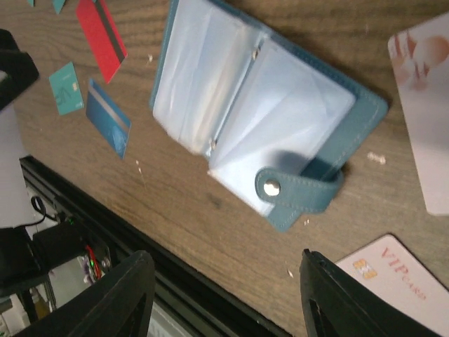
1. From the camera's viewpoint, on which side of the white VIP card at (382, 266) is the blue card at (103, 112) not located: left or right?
right
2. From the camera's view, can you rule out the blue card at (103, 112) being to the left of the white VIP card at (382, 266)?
no
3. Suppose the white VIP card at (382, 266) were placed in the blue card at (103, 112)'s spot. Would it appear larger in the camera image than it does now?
no
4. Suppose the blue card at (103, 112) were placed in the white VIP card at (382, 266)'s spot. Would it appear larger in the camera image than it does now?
yes
